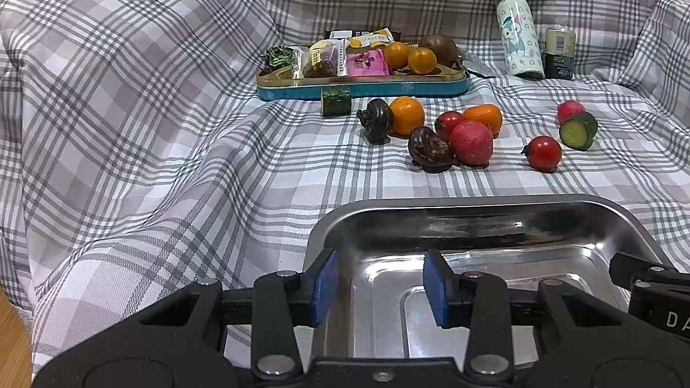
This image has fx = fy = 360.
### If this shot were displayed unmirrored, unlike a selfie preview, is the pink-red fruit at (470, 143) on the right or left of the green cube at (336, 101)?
right

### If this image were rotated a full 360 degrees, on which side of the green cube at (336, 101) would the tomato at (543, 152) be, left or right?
right

